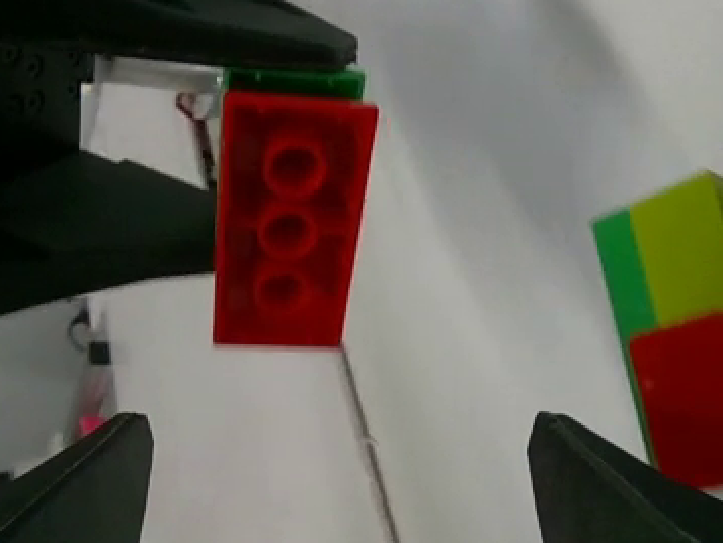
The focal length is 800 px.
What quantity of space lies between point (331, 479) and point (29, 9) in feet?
0.995

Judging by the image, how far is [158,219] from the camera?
0.205 meters

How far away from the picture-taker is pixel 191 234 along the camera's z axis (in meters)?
0.201

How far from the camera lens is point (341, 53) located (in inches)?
6.95

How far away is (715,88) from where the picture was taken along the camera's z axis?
217 millimetres

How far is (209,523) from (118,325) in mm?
376

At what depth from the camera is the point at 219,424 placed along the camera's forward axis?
1.849ft

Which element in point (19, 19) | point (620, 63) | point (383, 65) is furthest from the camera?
point (383, 65)

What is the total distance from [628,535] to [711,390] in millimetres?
56

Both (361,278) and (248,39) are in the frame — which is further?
(361,278)

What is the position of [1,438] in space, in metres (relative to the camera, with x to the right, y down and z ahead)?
(-0.789, 0.365, 1.706)

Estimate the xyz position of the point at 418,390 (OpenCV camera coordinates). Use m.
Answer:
(0.024, 0.051, 0.343)

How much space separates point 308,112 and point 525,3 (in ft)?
0.515

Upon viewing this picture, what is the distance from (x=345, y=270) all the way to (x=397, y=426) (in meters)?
0.191

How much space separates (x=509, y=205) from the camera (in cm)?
29.2

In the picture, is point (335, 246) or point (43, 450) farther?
point (43, 450)

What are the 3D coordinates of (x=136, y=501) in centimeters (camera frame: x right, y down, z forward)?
(-4.0, 4.0, 13.7)

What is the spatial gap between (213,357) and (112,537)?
46.3 cm

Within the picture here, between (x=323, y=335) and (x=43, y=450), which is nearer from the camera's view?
(x=323, y=335)

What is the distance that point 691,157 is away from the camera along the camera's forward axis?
22.2 centimetres

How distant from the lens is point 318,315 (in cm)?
18.8

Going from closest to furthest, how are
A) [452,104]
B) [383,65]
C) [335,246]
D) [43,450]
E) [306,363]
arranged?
1. [335,246]
2. [452,104]
3. [383,65]
4. [306,363]
5. [43,450]

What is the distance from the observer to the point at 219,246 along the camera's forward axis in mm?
176
